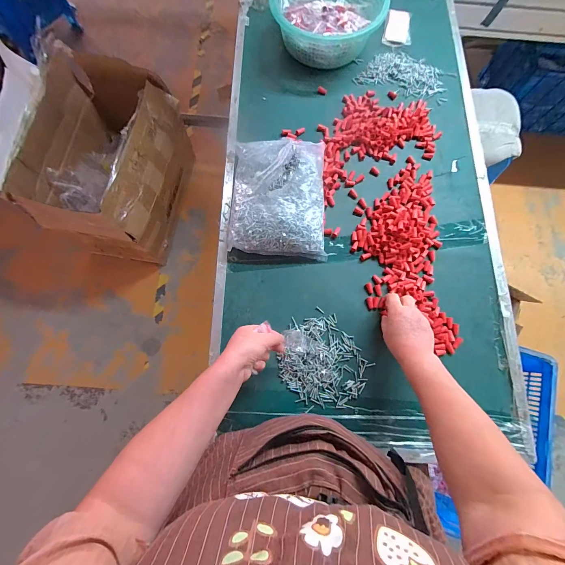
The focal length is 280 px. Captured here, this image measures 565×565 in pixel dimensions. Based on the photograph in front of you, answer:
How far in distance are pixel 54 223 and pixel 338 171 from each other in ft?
3.671

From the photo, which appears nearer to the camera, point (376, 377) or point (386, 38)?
point (376, 377)

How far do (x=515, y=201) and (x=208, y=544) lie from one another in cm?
181.9

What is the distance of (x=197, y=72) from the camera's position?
1.645 metres

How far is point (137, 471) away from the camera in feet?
1.025

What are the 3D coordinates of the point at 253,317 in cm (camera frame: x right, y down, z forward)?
(-5.9, 7.0, 57.6)

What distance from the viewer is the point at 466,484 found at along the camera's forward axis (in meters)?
0.307

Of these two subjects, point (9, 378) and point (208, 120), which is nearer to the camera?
point (9, 378)

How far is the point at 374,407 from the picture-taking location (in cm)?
53.3

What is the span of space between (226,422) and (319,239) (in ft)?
1.298

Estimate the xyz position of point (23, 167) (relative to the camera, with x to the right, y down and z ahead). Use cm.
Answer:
(-89.9, -40.0, 98.9)

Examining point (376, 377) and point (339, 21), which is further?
point (339, 21)

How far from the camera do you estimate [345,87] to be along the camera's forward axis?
0.721 metres

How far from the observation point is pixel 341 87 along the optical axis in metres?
0.722

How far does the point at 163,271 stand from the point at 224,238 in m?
0.897

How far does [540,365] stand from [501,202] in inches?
34.64

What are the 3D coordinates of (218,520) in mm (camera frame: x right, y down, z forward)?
(-48, 179, 214)

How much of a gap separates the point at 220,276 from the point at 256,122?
0.395 meters

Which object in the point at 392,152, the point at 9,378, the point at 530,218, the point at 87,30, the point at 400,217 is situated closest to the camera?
the point at 400,217

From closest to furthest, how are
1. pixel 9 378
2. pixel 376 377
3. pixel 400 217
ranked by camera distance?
pixel 376 377 → pixel 400 217 → pixel 9 378

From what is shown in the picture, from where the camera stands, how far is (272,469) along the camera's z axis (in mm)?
317

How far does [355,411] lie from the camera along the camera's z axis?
53.1 cm

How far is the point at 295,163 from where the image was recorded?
57.8 cm
